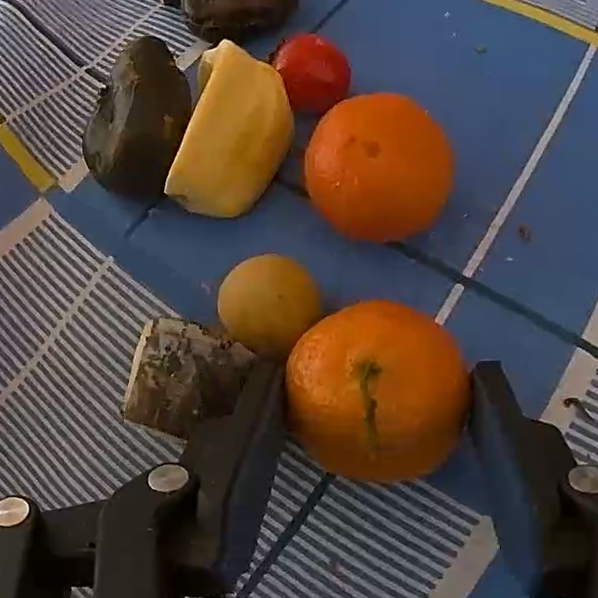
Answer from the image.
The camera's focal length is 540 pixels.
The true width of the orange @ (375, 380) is 3.8 cm.
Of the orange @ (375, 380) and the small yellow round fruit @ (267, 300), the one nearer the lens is the orange.
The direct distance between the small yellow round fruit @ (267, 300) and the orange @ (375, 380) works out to 3.8 cm.
